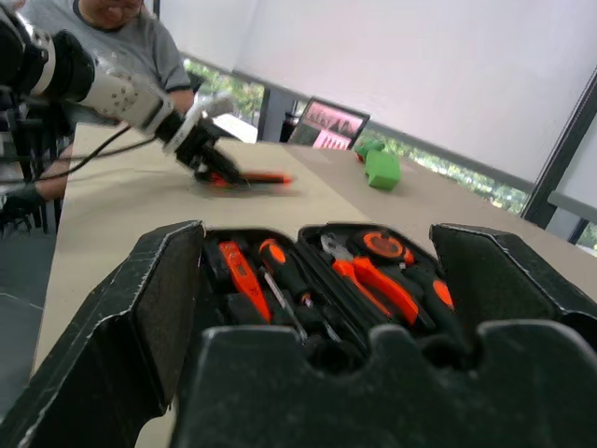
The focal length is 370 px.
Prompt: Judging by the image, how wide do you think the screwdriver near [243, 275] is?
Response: 0.7 inches.

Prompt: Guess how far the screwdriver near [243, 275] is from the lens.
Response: 12.0 inches.

